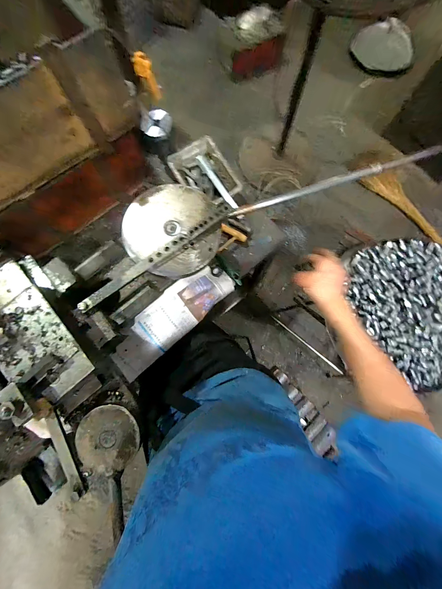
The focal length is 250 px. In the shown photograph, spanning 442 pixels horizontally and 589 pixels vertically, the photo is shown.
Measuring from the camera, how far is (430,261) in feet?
2.04

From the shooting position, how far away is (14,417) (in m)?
0.32

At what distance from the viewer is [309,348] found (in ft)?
4.11

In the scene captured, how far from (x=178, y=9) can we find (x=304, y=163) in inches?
61.84

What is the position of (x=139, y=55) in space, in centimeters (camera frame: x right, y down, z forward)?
(-21.4, -63.1, 65.5)

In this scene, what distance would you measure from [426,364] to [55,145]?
34.56 inches

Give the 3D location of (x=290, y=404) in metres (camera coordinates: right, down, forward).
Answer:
(0.155, 0.245, 0.553)

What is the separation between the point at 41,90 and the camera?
0.36 m

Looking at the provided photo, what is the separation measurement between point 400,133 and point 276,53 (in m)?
0.90

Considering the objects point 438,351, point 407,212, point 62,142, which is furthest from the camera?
point 407,212

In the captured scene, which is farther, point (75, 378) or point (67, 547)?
point (67, 547)

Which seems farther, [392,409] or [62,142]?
[62,142]

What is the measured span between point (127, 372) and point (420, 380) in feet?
2.21

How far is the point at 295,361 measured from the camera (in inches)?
49.86

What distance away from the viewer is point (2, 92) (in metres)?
0.34

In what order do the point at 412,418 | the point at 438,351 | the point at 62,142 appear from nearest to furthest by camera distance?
the point at 412,418 → the point at 62,142 → the point at 438,351

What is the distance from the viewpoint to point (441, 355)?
57.4 centimetres

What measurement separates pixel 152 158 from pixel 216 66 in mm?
1685

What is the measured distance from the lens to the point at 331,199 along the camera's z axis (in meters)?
1.47

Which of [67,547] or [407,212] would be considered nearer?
[67,547]

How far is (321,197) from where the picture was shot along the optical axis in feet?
4.81

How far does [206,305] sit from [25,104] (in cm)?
45.8

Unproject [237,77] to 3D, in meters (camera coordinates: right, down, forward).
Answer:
(0.112, -1.471, 1.685)
